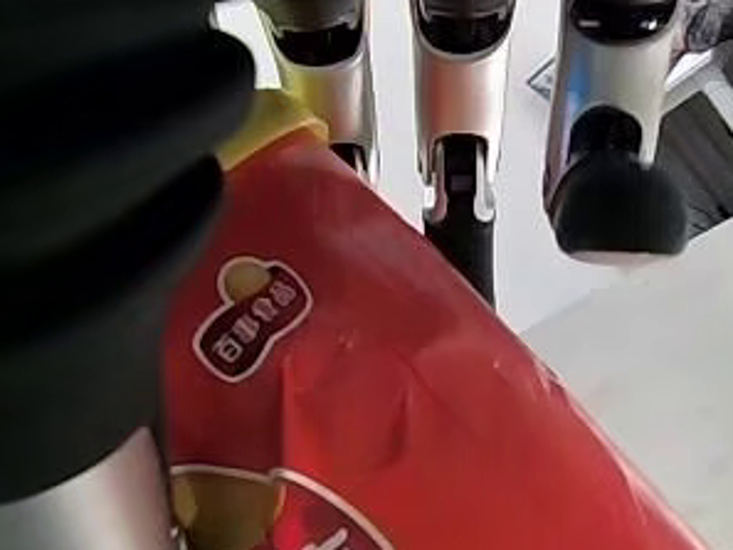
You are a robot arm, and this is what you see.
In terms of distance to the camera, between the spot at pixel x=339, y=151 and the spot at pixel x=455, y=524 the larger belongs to the spot at pixel x=339, y=151.
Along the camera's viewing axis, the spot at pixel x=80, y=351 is 84 millimetres out.
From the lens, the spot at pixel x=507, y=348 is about 139 millimetres away.
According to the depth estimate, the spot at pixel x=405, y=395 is 132 millimetres from the camera.
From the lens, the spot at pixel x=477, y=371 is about 133 millimetres away.
